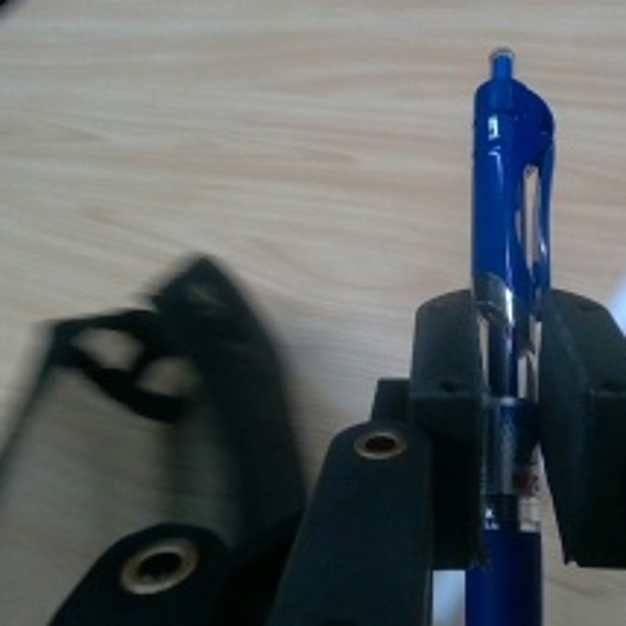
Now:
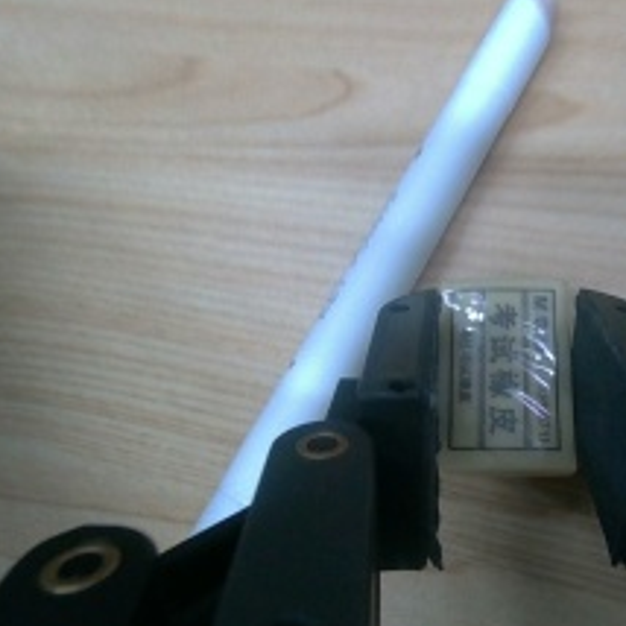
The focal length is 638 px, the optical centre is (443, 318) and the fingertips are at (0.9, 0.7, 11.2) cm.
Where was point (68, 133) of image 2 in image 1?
[365, 311]
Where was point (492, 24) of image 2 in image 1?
out of view
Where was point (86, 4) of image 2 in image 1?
[374, 232]
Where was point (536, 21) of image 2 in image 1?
out of view
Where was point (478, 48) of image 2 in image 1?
[621, 282]
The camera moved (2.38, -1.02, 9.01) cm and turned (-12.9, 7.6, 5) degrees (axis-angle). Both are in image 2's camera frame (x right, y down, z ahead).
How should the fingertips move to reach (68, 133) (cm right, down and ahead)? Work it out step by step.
In image 1: (365, 311)
Lens distortion: small
Without the rotation = (365, 311) rotated by (12.9, -7.6, -5) degrees = (267, 174)
Parallax in x = 267 − 68 = 199 px
Pixels from centre = 267 − 443 = -176 px
Depth = (focal length × move right − pixels from centre × move ahead) / parallax = (638 × 2.38 − (-176) × 9.01) / 199 = (1518.44 − (-1585.76)) / 199 = 3104.2 / 199 = 15.6 cm
Right of the camera ≈ -9.3 cm
Down from the camera ≈ -4.6 cm
Offset = (right, down, depth) − fingertips = (-9.3, -4.6, 15.6) − (0.9, 0.7, 11.2) = (-10.2, -5.3, 4.4) cm
Between the fingers? no
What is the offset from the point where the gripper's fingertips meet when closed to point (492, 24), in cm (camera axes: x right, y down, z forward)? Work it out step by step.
In image 1: out of view, so can't triangulate
Estimated depth ≈ 13.3 cm
Right of the camera = (x − centre x) × depth / focal length = (492 − 443) × 13.3 / 638 = 1.0 cm
Down from the camera = (y − centre y) × depth / focal length = (24 − 318) × 13.3 / 638 = -6.1 cm
Offset = (right, down, depth) − fingertips = (1.0, -6.1, 13.3) − (0.9, 0.7, 11.2) = (0.1, -6.8, 2.1) cm
Between the fingers? no
